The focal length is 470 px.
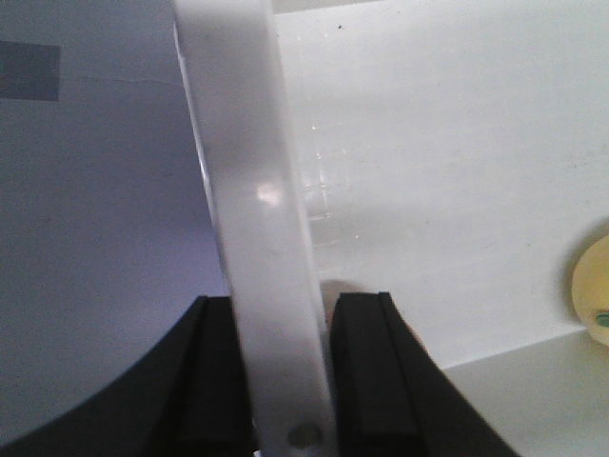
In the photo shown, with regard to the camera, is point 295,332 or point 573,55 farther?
point 573,55

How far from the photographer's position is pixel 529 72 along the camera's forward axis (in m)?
0.321

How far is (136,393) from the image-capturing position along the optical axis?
0.075 m

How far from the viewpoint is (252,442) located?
81mm

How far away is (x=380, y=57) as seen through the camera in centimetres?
30.0

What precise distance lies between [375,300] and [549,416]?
24.2cm

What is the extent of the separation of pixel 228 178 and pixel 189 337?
0.116 ft

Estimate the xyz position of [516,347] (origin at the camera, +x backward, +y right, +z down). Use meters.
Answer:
(-0.350, 0.164, 0.103)

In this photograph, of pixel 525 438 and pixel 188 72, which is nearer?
pixel 188 72

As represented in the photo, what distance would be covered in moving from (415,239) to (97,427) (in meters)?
0.279

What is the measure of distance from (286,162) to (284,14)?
23.3 centimetres

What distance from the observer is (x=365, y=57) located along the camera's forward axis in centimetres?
29.8

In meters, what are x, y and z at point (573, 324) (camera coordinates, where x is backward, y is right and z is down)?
(-0.353, 0.208, 0.087)

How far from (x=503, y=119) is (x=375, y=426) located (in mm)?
301

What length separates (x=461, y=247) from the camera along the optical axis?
329mm

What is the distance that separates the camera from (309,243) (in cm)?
8.1

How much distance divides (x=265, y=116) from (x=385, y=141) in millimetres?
241

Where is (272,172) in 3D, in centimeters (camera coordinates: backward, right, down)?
(-7.9, -0.4, -0.6)

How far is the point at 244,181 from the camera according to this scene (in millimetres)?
78

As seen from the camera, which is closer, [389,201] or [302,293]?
[302,293]

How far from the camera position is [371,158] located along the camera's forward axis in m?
0.308
